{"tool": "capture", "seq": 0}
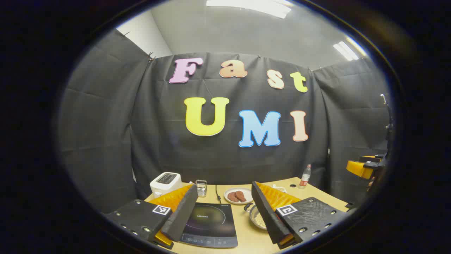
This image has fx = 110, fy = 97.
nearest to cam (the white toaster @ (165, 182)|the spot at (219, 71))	the white toaster @ (165, 182)
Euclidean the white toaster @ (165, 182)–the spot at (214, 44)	241.3 cm
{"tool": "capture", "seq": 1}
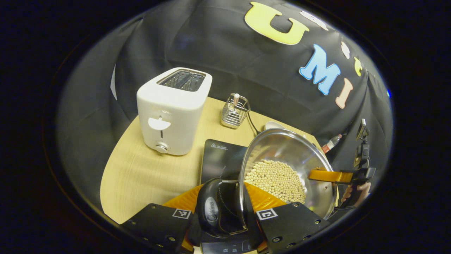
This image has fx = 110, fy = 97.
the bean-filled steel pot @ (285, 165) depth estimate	24.3 cm
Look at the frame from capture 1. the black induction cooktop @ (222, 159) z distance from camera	25.1 cm
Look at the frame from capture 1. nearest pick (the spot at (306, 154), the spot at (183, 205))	the spot at (183, 205)
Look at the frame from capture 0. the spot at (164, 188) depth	43.8 cm
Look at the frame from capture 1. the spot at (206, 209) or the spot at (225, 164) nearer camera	the spot at (206, 209)
